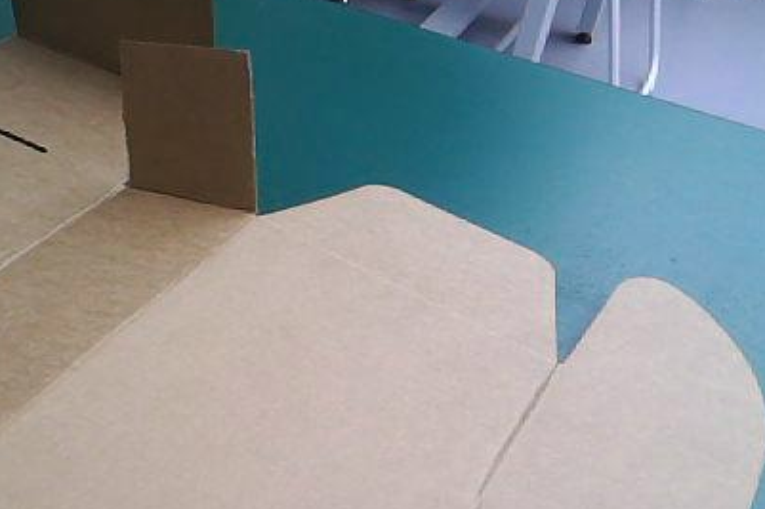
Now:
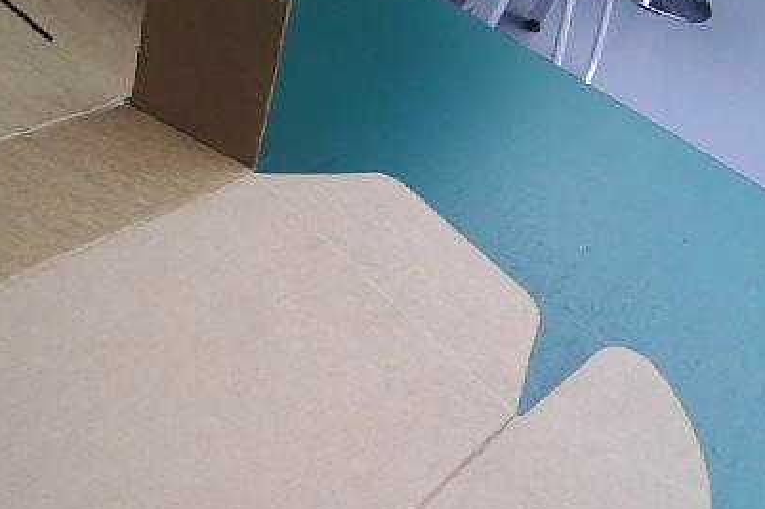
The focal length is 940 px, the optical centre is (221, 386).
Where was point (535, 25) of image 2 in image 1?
[585, 38]
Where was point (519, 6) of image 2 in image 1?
[565, 23]
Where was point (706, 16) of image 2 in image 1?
out of view
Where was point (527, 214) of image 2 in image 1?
[602, 239]
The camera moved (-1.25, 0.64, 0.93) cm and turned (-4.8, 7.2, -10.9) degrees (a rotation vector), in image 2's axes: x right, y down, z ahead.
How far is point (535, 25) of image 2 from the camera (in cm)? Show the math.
Match in image 1: (585, 38)
Lens distortion: small
With the camera's turn undone = (585, 38) rotated by (4.8, -7.2, 10.9) degrees = (529, 28)
Disparity in x = 529 − 535 = -6 px, too small to triangulate
Estimated depth ≈ 228.1 cm
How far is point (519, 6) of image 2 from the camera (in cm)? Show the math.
Match in image 1: (565, 23)
Lens distortion: small
With the camera's turn undone = (565, 23) rotated by (4.8, -7.2, 10.9) degrees = (514, 8)
Disparity in x = 514 − 519 = -5 px, too small to triangulate
Estimated depth ≈ 228.1 cm
